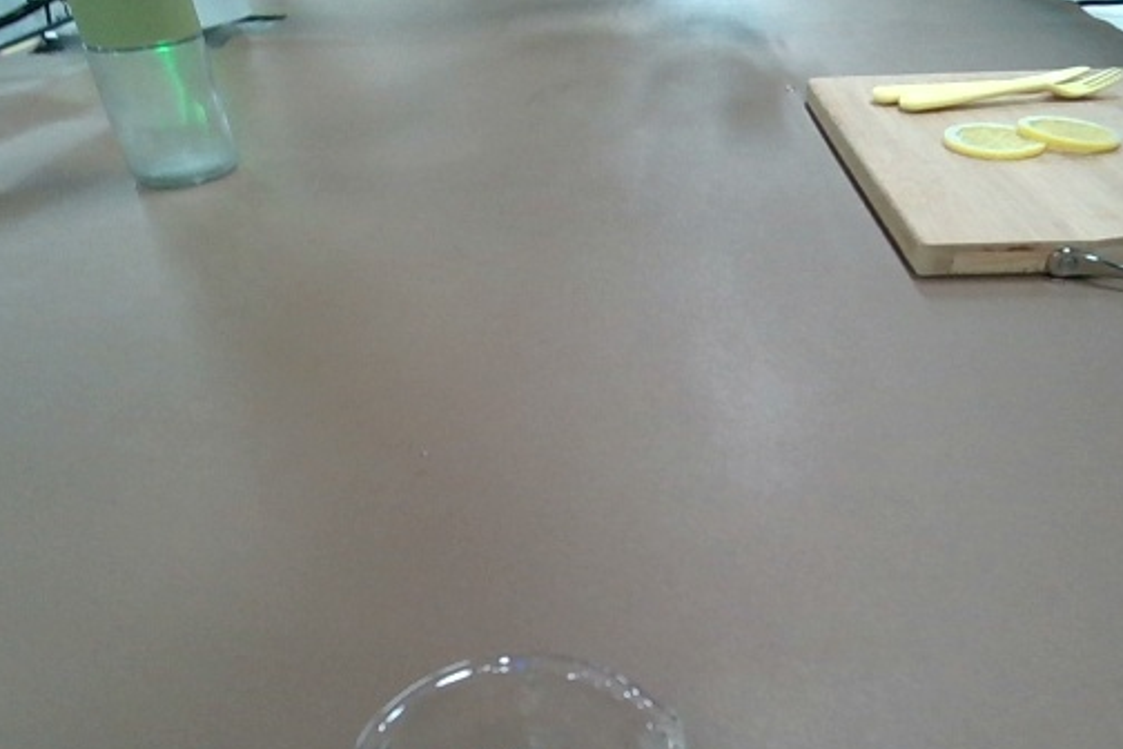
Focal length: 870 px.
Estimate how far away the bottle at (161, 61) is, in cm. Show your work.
True span ≈ 7.0 cm
Endpoints: (96, 83), (204, 47)
Span in the image = sqrt((204 - 96)^2 + (83 - 47)^2) = 114 px
Depth = focal length * true span / span in the image = 870 * 7.0 / 114 = 53.4 cm
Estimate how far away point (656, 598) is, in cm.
24.9
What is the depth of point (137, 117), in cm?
54.3
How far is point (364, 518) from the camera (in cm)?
28.4
